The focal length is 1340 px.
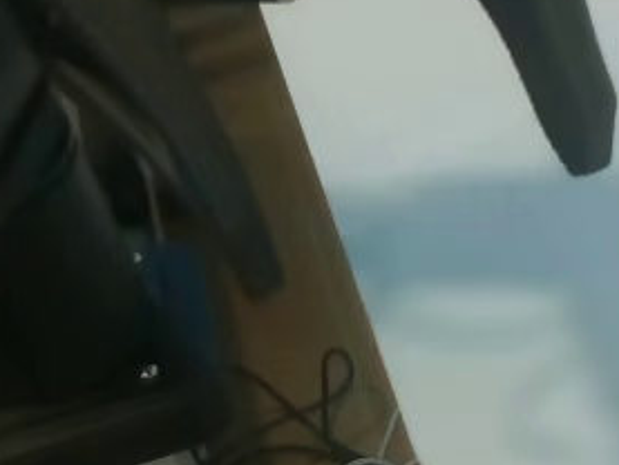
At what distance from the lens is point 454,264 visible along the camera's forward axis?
24.16 inches

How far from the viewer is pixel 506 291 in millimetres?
590

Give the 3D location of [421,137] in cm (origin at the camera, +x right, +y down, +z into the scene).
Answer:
(5.8, -4.9, 70.0)

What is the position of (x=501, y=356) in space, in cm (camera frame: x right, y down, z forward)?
(8.0, 5.2, 55.8)

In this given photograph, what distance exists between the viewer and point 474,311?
1.918 ft

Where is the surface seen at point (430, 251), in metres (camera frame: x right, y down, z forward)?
(0.056, 0.009, 0.625)

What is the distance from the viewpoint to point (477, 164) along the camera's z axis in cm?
67.0

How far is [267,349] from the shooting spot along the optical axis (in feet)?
5.847

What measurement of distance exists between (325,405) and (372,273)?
3.481 feet

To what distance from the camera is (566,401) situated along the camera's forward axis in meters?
0.530

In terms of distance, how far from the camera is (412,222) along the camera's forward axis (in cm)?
64.5

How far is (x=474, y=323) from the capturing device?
579 mm

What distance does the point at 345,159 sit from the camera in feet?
2.301
